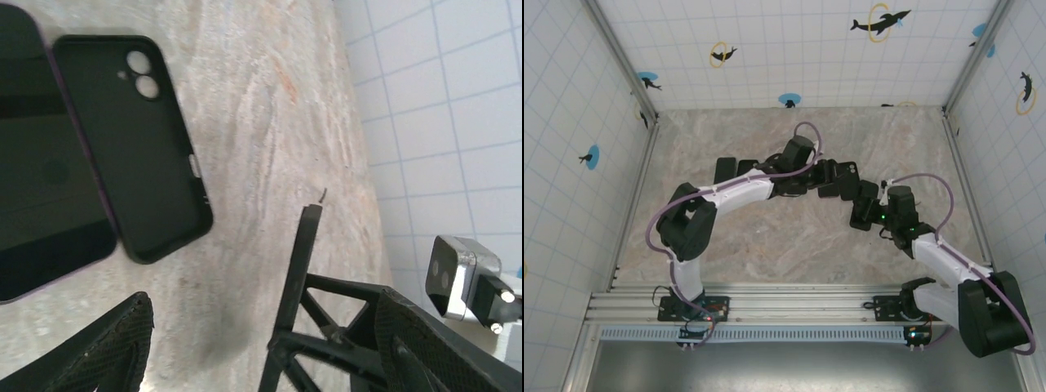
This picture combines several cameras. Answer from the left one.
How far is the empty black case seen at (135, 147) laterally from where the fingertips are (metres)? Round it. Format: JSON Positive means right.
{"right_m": -0.09}
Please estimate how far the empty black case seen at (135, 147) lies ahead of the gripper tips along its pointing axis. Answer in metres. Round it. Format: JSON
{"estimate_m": 0.14}
